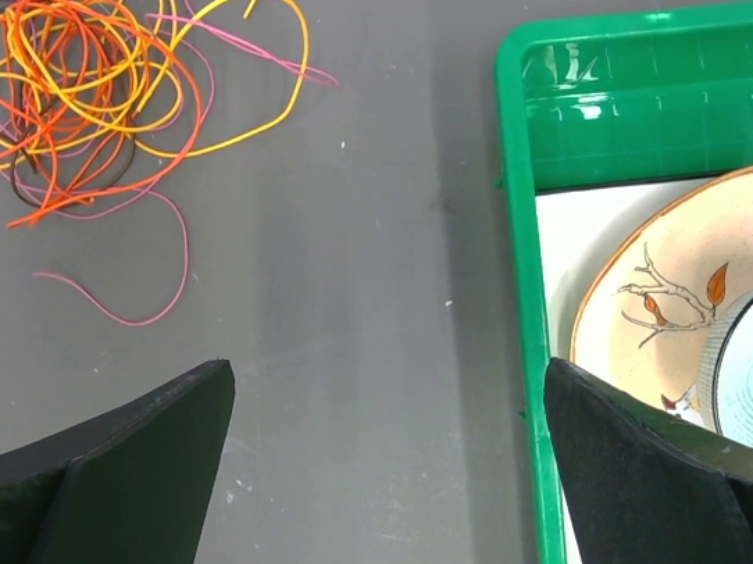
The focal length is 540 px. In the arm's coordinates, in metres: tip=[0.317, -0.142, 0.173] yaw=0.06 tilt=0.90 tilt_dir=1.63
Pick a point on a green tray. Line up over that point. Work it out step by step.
Green tray: pixel (702, 90)
Where the gripper would land: (389, 347)
Gap right in the picture ~ 0.172 m
Gap up in the picture ~ 0.140 m
Picture right, in the arm's axes = (cos(yaw), sin(yaw)) = (cos(0.06), sin(0.06)) = (0.998, 0.060)
Picture up, in the arm's axes = (-sin(yaw), cos(yaw)) = (-0.060, 0.998)
Move = gap right * picture right + gap up * picture up = 0.172 * (0.998, 0.060) + 0.140 * (-0.060, 0.998) = (0.163, 0.150) m
New position = tip + move = (0.317, -0.142) + (0.163, 0.150) = (0.480, 0.008) m
Distance to move = sqrt(0.163**2 + 0.150**2) = 0.222 m
Lined up before the move (within 0.02 m)? 0.222 >= 0.02, so no
